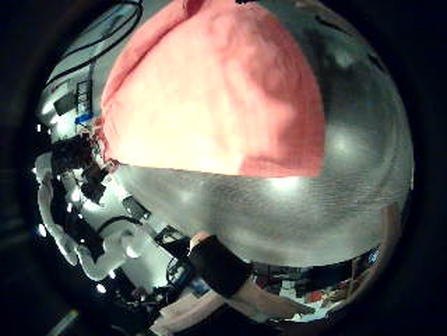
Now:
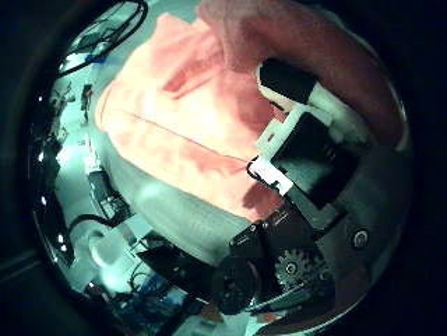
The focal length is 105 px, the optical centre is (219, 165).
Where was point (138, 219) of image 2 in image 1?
[156, 217]
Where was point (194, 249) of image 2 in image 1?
[175, 224]
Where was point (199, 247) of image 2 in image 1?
[174, 221]
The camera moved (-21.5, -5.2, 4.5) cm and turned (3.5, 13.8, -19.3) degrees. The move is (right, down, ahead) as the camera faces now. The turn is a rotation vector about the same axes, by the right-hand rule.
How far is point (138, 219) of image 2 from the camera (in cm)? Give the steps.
In image 1: (156, 217)
Lens distortion: too large to triangulate
Estimated depth ≈ 32.6 cm
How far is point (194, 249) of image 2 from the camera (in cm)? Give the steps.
In image 1: (175, 224)
Lens distortion: too large to triangulate
Estimated depth ≈ 19.9 cm
